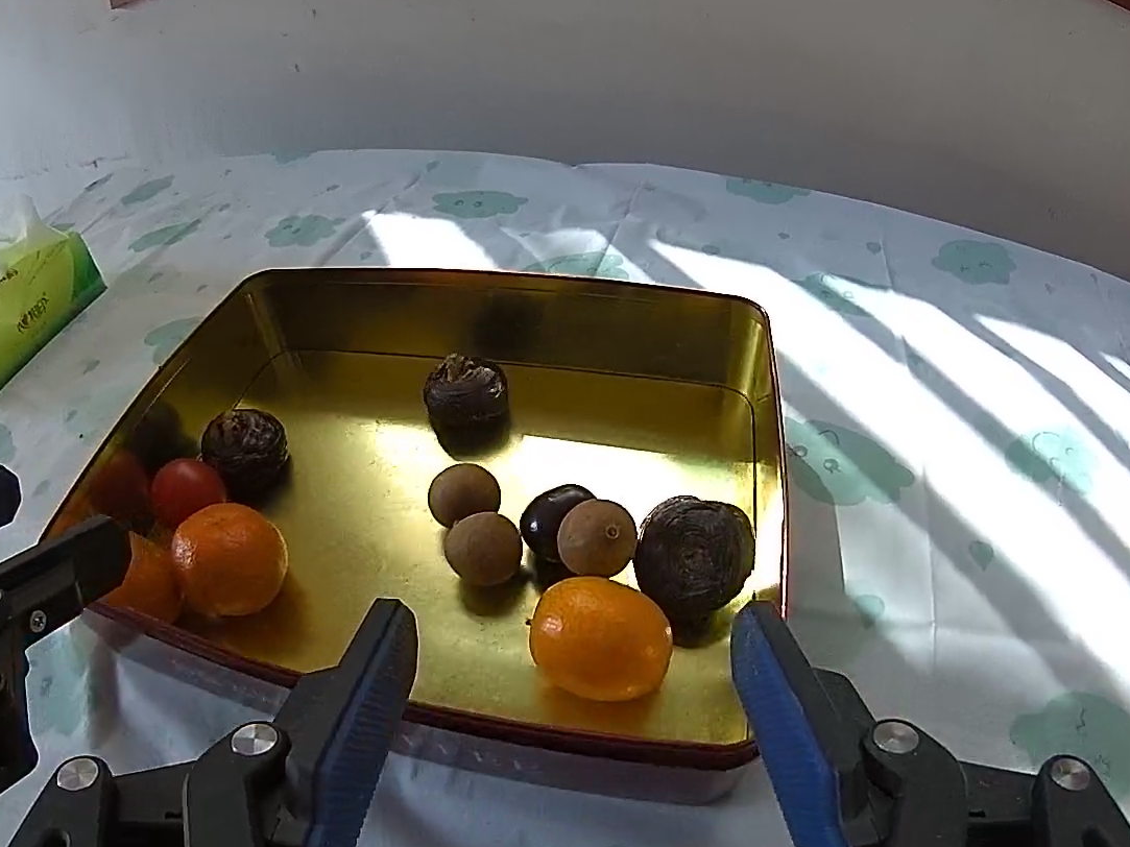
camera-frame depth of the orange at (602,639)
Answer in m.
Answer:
0.167 metres.
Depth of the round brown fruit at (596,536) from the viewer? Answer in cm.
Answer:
18.9 centimetres.
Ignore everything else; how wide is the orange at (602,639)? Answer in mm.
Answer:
40 millimetres.
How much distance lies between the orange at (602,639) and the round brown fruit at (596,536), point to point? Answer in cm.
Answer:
3.3 centimetres.
